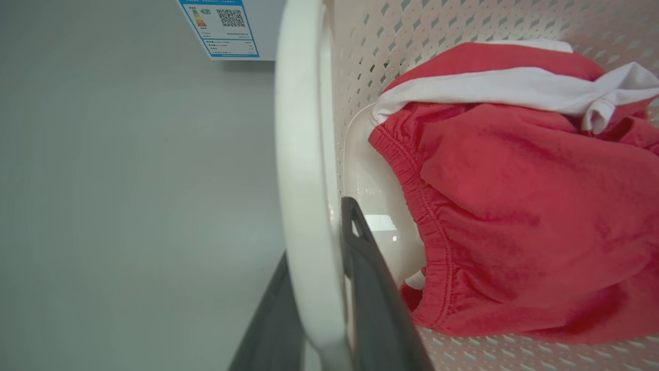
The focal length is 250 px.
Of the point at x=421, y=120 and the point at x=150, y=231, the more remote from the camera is the point at x=150, y=231.
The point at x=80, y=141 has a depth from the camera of 25 centimetres.
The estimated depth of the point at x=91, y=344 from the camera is 22 centimetres.
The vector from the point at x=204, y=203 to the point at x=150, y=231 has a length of 6 centimetres.
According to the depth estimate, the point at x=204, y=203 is 26 centimetres from the camera.
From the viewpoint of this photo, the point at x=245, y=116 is 28 centimetres away.
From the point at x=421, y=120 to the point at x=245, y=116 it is 20 centimetres.
